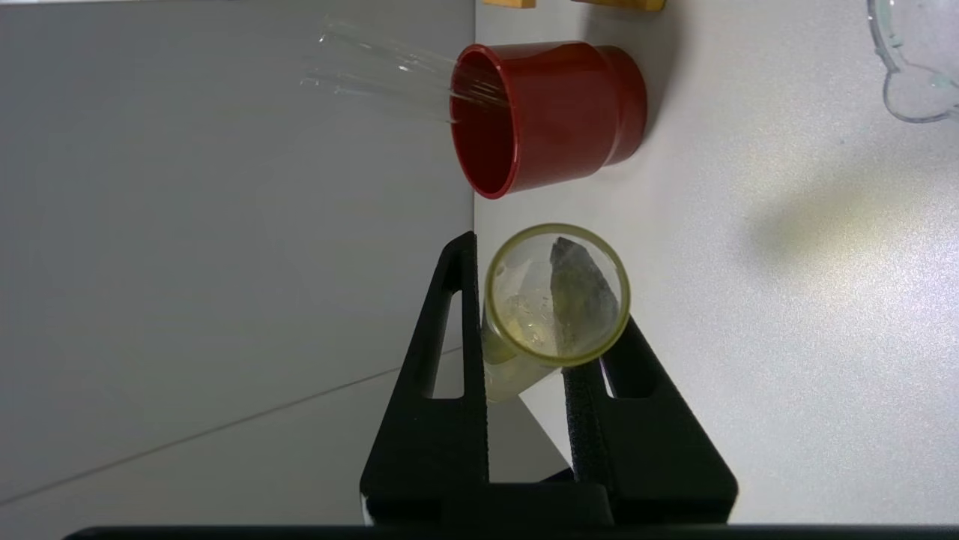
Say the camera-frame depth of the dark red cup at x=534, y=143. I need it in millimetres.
242
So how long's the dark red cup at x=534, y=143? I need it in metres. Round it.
0.11
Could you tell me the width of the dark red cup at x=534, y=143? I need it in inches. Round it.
3
